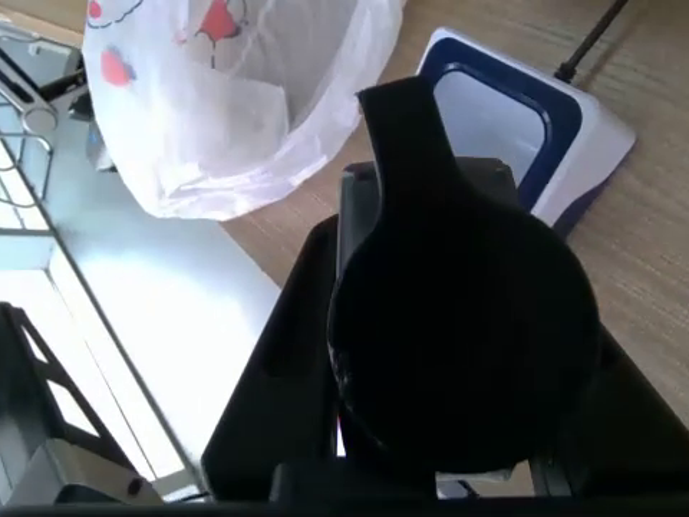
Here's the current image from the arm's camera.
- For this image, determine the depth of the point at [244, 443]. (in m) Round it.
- ~0.07 metres.
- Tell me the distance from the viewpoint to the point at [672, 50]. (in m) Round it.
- ~0.20 metres.
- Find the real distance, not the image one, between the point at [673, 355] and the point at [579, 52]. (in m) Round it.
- ~0.15 metres.
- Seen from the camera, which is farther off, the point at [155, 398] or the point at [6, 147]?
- The point at [6, 147].
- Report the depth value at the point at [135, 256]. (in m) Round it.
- ~2.18 metres.
